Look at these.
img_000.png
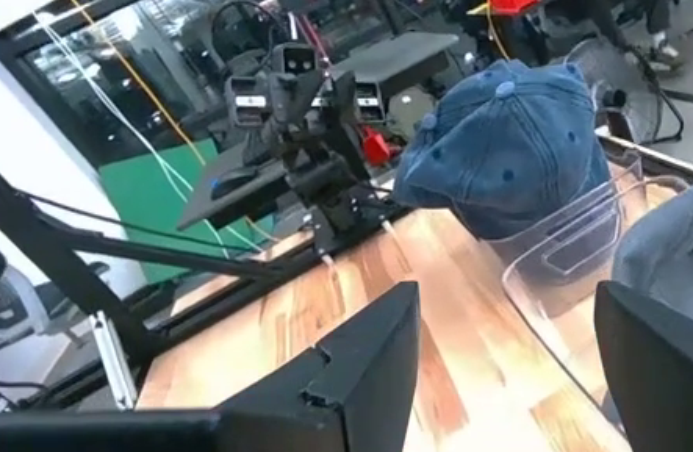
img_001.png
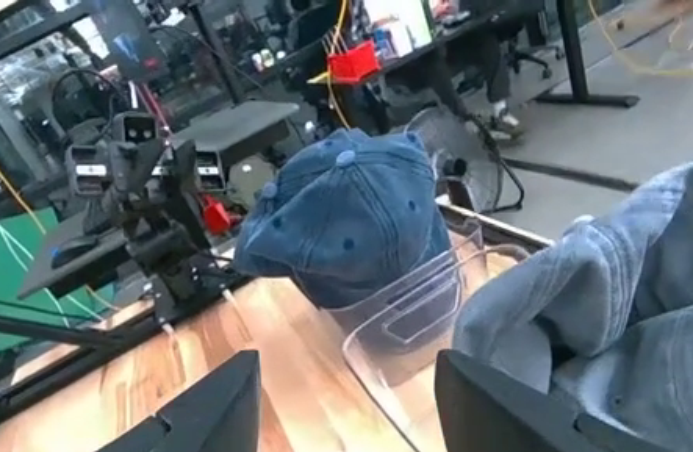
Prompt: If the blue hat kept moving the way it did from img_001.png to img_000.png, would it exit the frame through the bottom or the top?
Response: the top

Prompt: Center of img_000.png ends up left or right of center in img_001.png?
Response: left

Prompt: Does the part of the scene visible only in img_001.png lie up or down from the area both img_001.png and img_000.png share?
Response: up

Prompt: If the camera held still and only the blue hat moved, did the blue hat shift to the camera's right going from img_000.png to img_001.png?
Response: no

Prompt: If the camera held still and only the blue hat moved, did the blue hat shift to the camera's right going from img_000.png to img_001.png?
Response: no

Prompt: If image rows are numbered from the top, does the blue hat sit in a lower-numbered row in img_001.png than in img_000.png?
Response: no

